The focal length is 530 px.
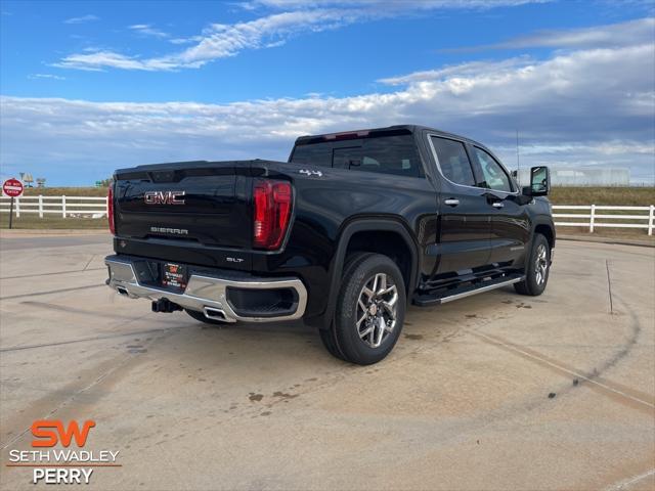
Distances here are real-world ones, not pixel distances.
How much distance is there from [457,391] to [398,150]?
7.67 ft

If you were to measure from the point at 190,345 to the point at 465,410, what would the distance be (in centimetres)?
254

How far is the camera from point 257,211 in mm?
3375

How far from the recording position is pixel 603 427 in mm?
3232

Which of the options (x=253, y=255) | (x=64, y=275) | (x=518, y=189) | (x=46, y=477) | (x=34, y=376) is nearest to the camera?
(x=46, y=477)

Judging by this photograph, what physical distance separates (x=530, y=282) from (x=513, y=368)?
9.94ft

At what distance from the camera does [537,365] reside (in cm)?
431

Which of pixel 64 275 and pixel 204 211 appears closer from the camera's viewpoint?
pixel 204 211

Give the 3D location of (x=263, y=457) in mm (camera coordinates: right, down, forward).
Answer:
(-344, 1142, 2855)

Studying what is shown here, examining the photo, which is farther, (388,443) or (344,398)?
(344,398)

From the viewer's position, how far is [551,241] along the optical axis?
7570 millimetres

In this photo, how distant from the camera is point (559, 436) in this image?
311cm

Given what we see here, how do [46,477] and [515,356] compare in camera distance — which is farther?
[515,356]

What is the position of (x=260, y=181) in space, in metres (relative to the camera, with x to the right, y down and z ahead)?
(-0.43, -0.41, 3.38)

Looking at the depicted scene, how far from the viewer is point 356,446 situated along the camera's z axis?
2982 mm

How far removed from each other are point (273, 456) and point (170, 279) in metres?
1.63

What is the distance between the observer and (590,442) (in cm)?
304

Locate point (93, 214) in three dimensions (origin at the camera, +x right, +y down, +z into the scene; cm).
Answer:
(-1244, -166, 2823)

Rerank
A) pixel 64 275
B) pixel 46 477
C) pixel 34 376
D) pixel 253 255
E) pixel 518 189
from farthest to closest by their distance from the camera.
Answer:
pixel 64 275 → pixel 518 189 → pixel 34 376 → pixel 253 255 → pixel 46 477

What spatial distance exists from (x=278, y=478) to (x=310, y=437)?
0.45 metres

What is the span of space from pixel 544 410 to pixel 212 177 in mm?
2691

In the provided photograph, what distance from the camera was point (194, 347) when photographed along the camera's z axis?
15.6ft

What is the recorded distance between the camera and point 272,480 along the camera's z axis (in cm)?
265
